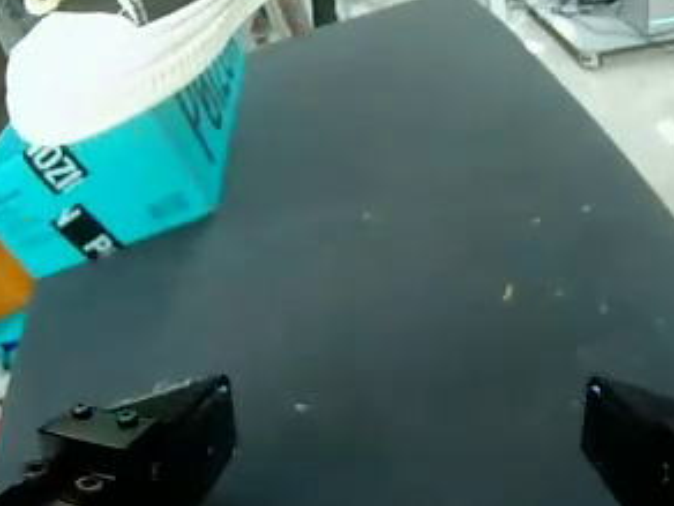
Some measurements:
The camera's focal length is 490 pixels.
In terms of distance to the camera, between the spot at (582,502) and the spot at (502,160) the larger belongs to the spot at (502,160).
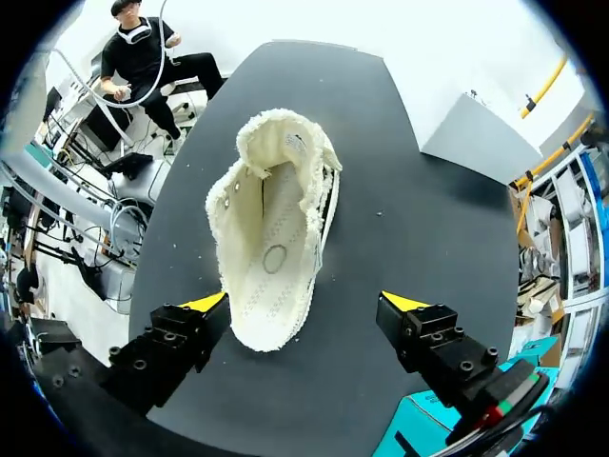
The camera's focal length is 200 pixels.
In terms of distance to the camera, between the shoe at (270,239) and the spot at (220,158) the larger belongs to the spot at (220,158).
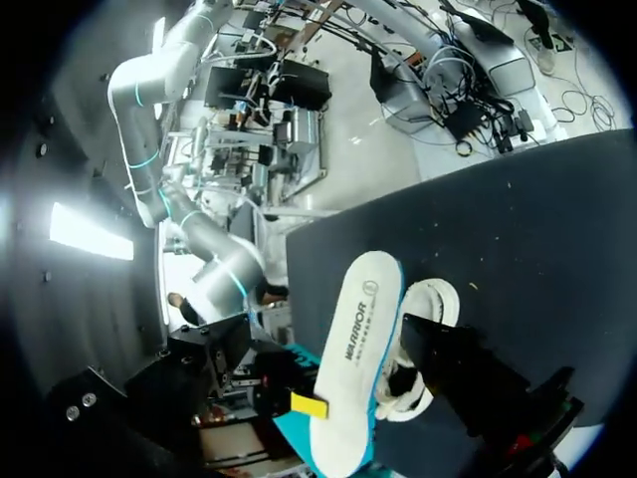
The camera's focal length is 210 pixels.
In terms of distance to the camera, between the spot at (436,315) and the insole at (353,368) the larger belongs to the spot at (436,315).
